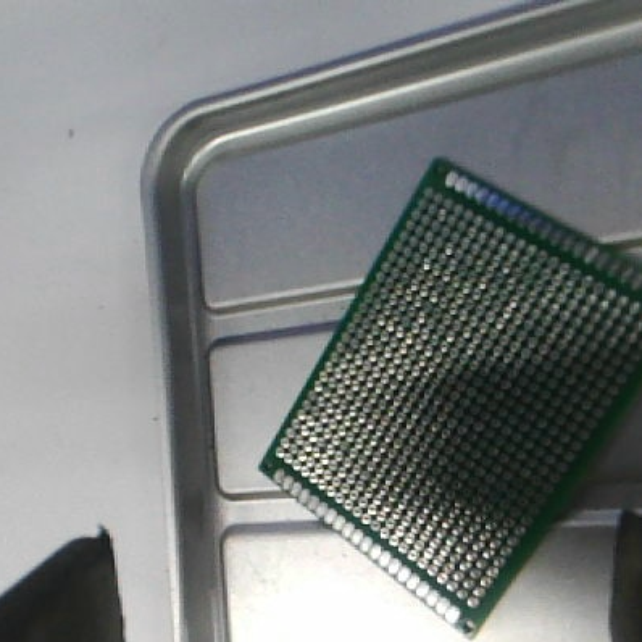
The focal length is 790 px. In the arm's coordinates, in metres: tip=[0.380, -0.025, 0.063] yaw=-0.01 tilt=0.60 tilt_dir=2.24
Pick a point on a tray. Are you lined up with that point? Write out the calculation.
Tray: at (186, 486)
Where the gripper would land, going straight down: (469, 542)
Gap right in the picture ≈ -0.069 m
Gap up in the picture ≈ 0.011 m
Picture right, in the arm's axes = (cos(yaw), sin(yaw)) = (cos(-0.01), sin(-0.01)) = (1.000, -0.010)
Picture up, in the arm's axes = (-sin(yaw), cos(yaw)) = (0.010, 1.000)
Move = gap right · picture right + gap up · picture up = -0.069 · (1.000, -0.010) + 0.011 · (0.010, 1.000) = (-0.069, 0.012) m
Goal = tip + move = (0.380, -0.025) + (-0.069, 0.012) = (0.311, -0.013) m
Distance to move = √((-0.069)² + 0.012²) = 0.070 m
Lined up (within 0.02 m)? 0.070 ≥ 0.02, so no
